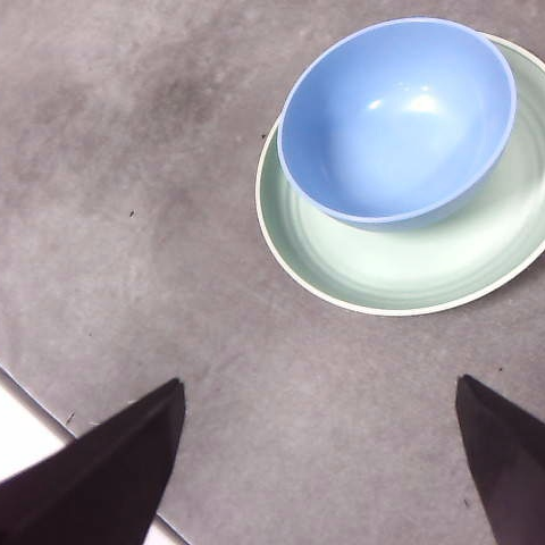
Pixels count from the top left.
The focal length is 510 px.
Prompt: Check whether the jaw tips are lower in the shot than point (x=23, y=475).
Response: No.

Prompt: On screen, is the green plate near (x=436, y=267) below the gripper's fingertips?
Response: No.

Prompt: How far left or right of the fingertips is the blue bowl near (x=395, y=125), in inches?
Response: Close to 2 inches to the right.

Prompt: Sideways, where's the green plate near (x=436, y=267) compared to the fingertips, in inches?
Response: Something like 3 inches to the right.

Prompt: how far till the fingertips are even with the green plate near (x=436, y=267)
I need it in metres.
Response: The green plate near (x=436, y=267): 0.19 metres.

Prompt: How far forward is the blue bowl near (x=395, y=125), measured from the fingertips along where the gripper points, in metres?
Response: Roughly 0.26 metres ahead of the tips.

